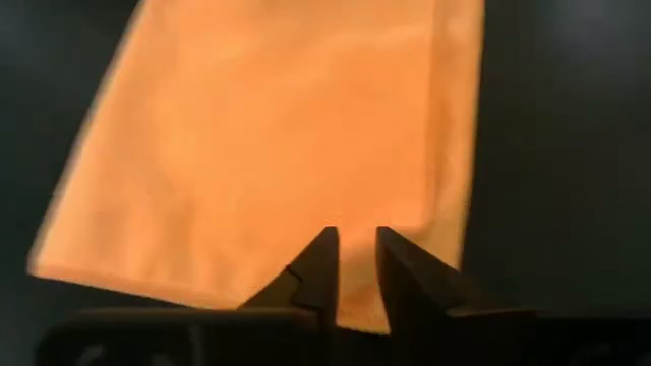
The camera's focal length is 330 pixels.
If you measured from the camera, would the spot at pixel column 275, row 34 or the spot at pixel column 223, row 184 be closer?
The spot at pixel column 223, row 184

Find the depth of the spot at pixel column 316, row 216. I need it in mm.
About 154 mm

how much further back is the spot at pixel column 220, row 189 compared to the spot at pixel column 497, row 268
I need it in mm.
About 29 mm

